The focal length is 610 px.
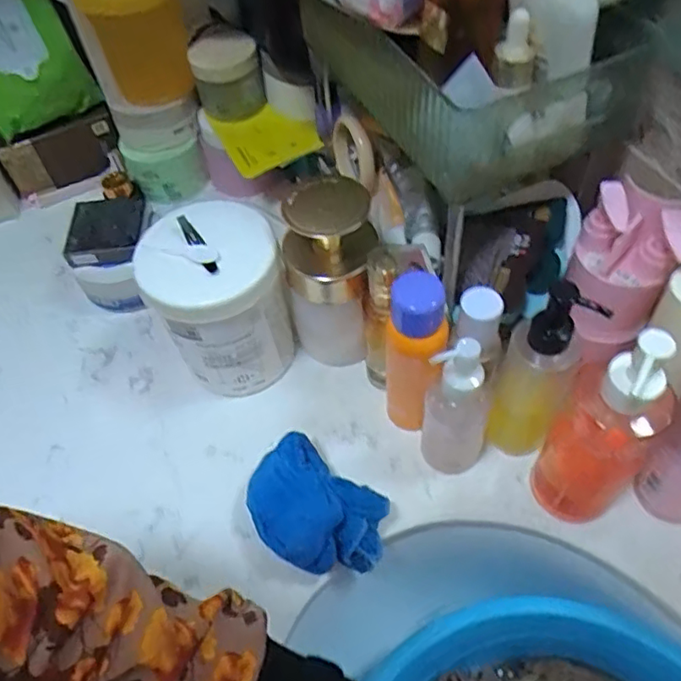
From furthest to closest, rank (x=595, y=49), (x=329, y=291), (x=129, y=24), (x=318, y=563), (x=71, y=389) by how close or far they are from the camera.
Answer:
1. (x=129, y=24)
2. (x=71, y=389)
3. (x=329, y=291)
4. (x=318, y=563)
5. (x=595, y=49)

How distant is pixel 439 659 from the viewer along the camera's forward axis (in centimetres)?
46.7

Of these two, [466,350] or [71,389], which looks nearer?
[466,350]

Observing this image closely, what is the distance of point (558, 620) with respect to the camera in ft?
1.511

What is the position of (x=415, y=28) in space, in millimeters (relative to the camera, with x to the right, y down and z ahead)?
(47, -197, 384)

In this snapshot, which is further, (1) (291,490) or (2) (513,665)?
(2) (513,665)

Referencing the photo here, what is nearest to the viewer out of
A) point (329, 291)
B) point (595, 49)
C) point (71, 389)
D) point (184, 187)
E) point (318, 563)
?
point (595, 49)

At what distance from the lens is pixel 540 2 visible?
0.334 metres

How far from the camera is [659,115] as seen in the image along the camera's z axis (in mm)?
399

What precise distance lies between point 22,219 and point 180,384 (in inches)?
12.73

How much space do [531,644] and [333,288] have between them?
32.4cm

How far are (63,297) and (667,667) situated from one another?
634mm

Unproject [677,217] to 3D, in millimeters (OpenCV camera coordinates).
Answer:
(206, -75, 371)

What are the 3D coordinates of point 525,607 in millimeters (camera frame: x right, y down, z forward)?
(139, 200, 456)

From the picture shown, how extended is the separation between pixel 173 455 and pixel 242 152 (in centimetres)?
30.5

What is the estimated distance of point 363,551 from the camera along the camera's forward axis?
1.457ft

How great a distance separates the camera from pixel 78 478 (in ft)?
1.712

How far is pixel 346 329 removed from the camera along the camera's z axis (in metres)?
0.511

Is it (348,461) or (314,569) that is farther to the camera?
(348,461)

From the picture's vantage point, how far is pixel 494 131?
35.0 centimetres

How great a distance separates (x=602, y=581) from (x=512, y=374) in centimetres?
17.0

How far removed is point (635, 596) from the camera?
17.64 inches

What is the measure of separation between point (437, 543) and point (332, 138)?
392 mm
